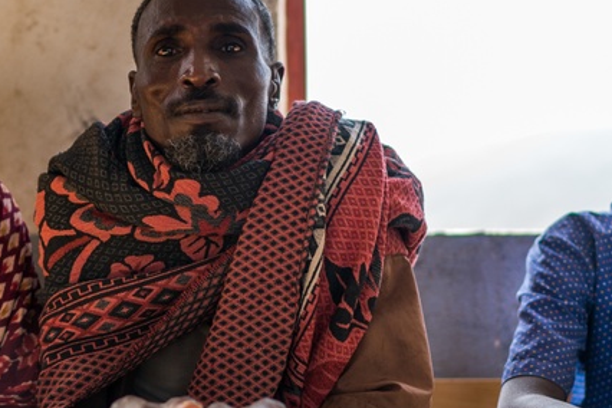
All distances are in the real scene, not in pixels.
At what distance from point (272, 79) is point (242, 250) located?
2.30 ft

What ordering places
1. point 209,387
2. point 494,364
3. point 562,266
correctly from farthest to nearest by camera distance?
point 494,364, point 562,266, point 209,387

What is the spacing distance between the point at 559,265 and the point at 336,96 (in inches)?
44.5

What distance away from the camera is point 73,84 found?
3.78 metres

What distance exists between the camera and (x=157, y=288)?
112 inches

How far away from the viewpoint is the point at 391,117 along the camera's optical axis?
4.11m

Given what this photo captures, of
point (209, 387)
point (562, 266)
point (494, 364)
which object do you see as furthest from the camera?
point (494, 364)

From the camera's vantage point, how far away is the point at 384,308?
2.89 metres

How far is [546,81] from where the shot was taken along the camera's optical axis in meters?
4.11

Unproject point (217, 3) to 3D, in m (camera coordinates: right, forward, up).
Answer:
(-0.24, 3.14, 0.53)

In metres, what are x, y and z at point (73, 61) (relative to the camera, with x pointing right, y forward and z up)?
(-0.76, 3.79, 0.47)

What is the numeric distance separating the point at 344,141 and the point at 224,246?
0.41 metres

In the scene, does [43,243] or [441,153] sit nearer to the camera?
[43,243]

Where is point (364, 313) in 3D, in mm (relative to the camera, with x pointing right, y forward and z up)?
(136, 2824, -262)

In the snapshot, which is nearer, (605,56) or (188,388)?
(188,388)

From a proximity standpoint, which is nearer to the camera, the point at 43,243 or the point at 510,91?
the point at 43,243

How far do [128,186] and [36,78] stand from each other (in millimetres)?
962

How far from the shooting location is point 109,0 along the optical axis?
3788 millimetres

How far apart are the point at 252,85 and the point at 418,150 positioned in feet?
3.74

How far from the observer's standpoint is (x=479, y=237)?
13.0ft

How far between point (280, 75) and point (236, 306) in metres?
0.93

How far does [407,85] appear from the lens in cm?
410

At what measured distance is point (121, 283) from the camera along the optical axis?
2877mm
